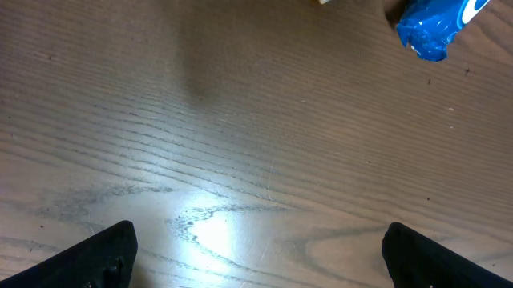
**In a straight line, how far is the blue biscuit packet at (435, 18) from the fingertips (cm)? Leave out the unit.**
19.7

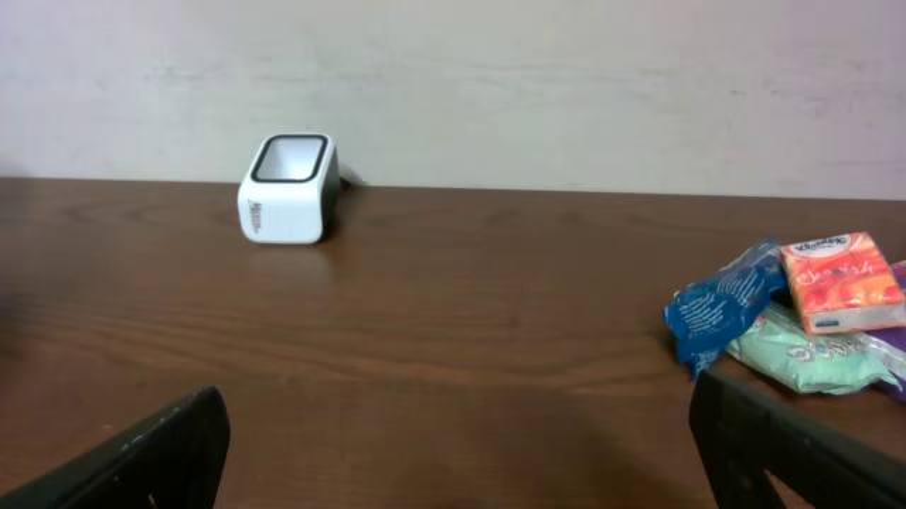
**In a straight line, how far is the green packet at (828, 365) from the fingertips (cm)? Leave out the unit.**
32.1

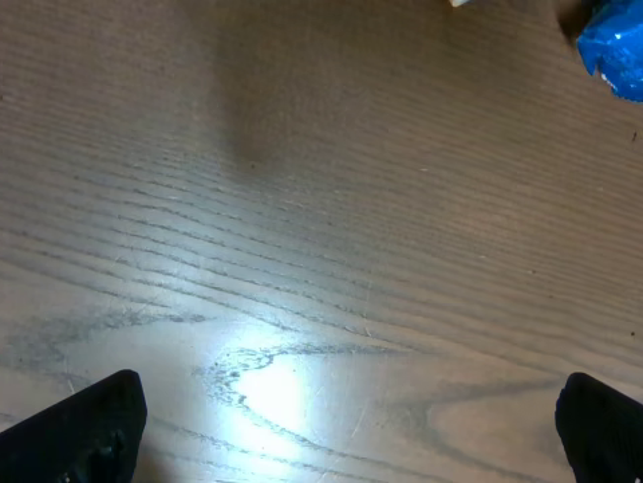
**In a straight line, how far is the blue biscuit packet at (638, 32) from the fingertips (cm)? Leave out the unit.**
19.6

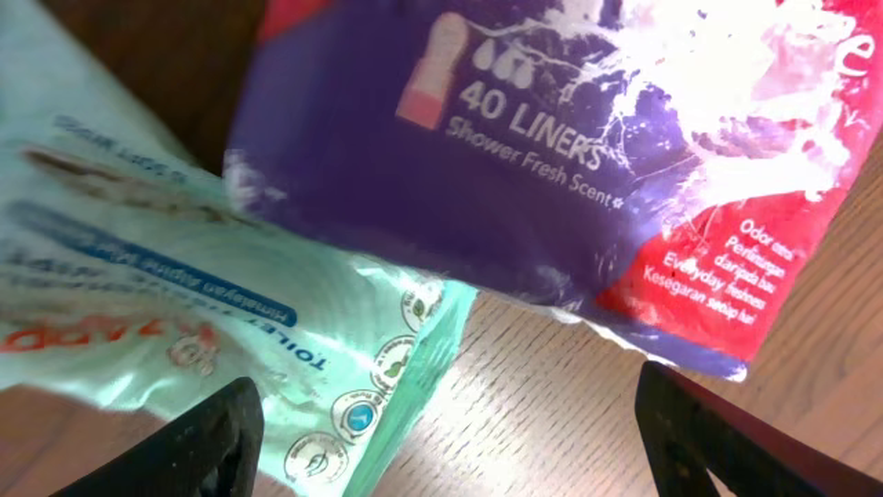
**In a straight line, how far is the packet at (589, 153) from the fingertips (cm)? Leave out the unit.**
6.1

